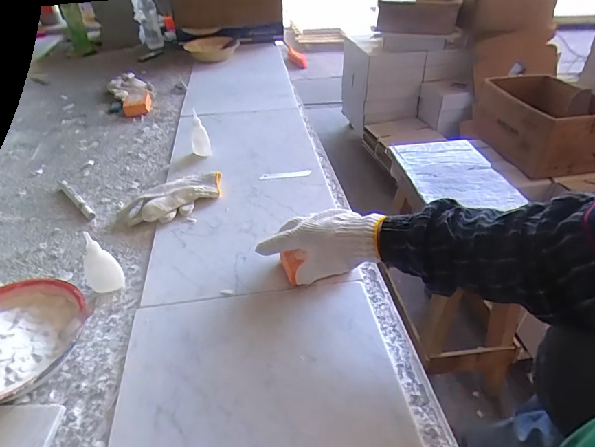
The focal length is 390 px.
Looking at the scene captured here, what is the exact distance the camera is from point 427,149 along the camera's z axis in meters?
1.177

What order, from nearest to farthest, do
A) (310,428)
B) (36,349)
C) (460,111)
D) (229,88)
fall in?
(310,428), (36,349), (229,88), (460,111)

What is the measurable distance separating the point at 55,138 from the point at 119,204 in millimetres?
339

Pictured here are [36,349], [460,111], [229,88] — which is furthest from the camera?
[460,111]

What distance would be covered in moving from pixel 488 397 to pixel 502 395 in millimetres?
41

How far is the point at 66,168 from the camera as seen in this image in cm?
78.7

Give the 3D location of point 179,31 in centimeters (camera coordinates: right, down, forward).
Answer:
(-38.4, -62.3, 128.0)

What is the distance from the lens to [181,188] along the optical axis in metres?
0.668

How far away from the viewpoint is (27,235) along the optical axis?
25.08 inches

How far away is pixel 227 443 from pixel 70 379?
0.672ft

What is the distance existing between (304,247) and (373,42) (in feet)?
5.496

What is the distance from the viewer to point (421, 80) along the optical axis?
2.149 meters

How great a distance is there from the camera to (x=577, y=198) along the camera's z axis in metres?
0.339

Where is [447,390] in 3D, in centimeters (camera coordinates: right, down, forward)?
(47.9, 53.2, 125.4)

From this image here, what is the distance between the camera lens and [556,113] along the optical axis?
136.4 cm

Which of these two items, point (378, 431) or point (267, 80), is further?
point (267, 80)

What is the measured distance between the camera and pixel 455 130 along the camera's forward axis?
2260mm

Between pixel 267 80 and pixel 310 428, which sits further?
pixel 267 80

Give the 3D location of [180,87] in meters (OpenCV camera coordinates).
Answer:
(-0.322, -0.373, 1.079)

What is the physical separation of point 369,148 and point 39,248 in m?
1.688

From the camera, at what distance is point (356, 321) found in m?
0.493

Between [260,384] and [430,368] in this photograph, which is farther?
[430,368]

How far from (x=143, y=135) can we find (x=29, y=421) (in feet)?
2.106
